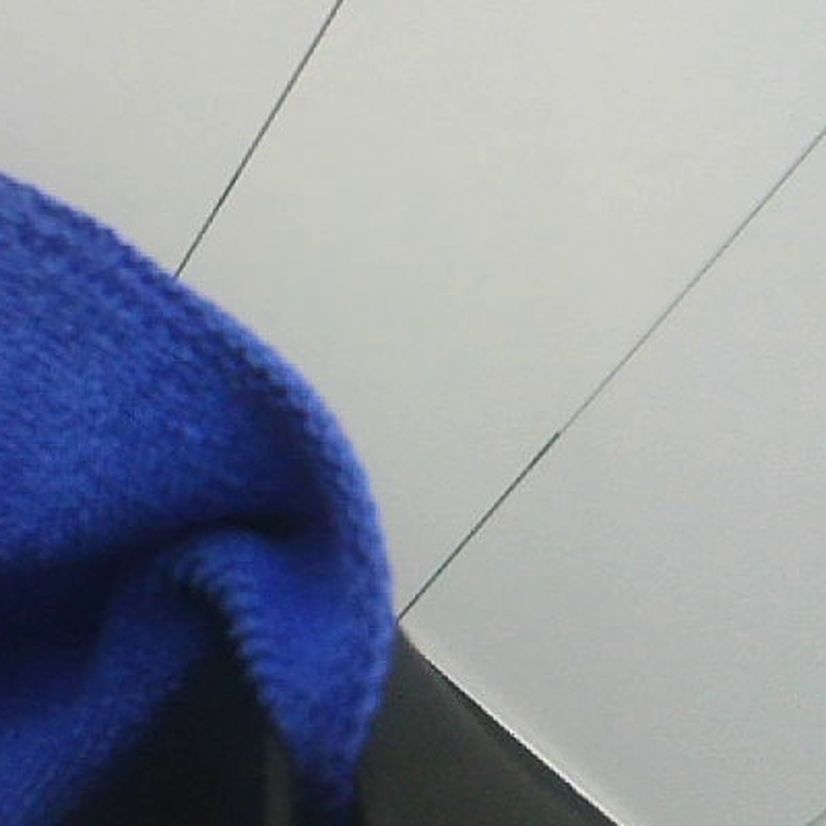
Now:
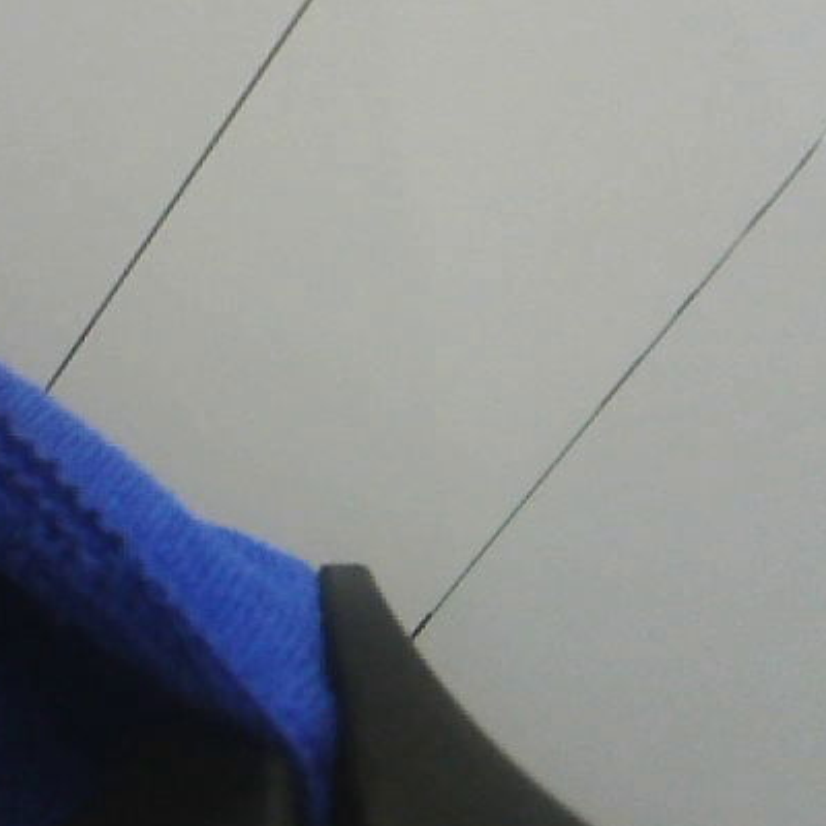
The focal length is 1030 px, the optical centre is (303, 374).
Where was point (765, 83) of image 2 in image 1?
out of view
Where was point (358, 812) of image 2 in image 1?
on the gripper
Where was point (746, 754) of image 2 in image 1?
out of view
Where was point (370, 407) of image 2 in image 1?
[509, 242]
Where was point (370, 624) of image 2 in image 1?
on the gripper
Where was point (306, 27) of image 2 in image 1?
out of view
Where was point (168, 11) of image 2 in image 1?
out of view
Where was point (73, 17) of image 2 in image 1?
out of view
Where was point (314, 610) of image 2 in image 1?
on the gripper
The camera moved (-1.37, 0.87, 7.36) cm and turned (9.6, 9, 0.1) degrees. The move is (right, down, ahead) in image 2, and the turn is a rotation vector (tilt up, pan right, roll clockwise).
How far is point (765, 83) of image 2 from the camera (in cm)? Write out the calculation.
Same point in image 1: out of view, so can't triangulate
Depth by eye ≈ 60.1 cm
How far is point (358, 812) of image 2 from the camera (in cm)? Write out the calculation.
Same point in image 1: it moves with the camera, so can't triangulate
Depth by eye ≈ 7.2 cm
